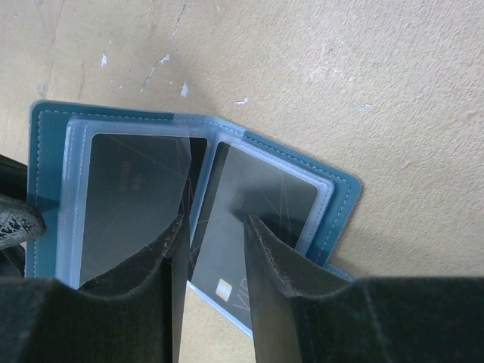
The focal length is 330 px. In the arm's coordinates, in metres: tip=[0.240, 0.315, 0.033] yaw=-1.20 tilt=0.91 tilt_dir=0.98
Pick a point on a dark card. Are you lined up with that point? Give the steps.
Dark card: at (252, 188)
Where the gripper would land if lowered vertically: (232, 214)
Offset right in the picture ≈ 0.010 m
Offset up in the picture ≈ 0.013 m
Picture right, in the arm's axes = (cos(yaw), sin(yaw)) = (cos(-1.20), sin(-1.20)) = (0.362, -0.932)
Picture up, in the arm's axes = (-sin(yaw), cos(yaw)) = (0.932, 0.362)
Move = offset right · picture right + offset up · picture up = 0.010 · (0.362, -0.932) + 0.013 · (0.932, 0.362) = (0.016, -0.005) m
Goal = tip + move = (0.240, 0.315) + (0.016, -0.005) = (0.256, 0.310) m
Length of the move = √(0.016² + (-0.005)²) = 0.017 m
Lined up (within 0.02 m)? 0.017 < 0.02, so yes
